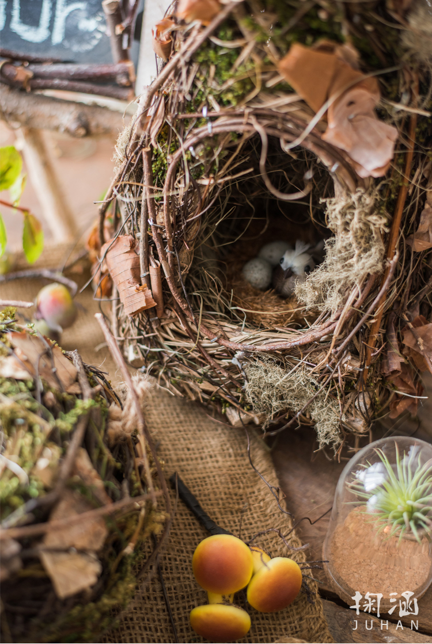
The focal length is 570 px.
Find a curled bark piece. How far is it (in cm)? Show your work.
Pixel: (344, 102)
Edges: (298, 43), (386, 169)
Size in pixels = √((386 - 298)² + (169 - 43)²) = 154 px
Physical size ≈ 7.6 cm
Depth = focal length · physical size / size in pixels = 570 · 7.6 / 154 = 28.1 cm
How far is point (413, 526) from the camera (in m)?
0.34
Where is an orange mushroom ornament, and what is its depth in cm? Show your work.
Pixel: (222, 564)
Edges: (195, 551), (250, 578)
Size in pixels = √((250 - 195)² + (578 - 551)²) = 61 px
Physical size ≈ 3.6 cm
Depth = focal length · physical size / size in pixels = 570 · 3.6 / 61 = 33.6 cm
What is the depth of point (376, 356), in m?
0.37
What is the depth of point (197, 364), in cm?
40.6
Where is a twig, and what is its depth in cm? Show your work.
Pixel: (390, 247)
Edges: (365, 383), (415, 114)
Size in pixels = √((415 - 365)² + (383 - 114)²) = 274 px
Physical size ≈ 15.9 cm
Depth = focal length · physical size / size in pixels = 570 · 15.9 / 274 = 33.1 cm
